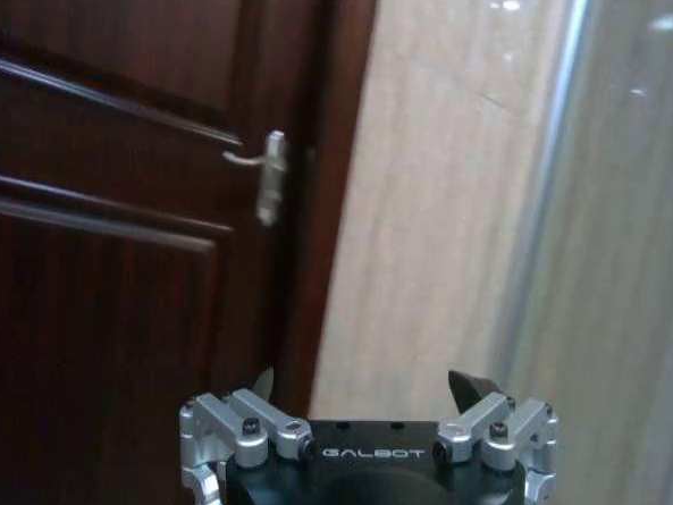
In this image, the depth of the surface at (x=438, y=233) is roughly 800mm.
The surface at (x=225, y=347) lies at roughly 783mm from the camera.
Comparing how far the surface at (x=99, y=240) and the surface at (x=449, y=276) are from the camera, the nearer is the surface at (x=99, y=240).
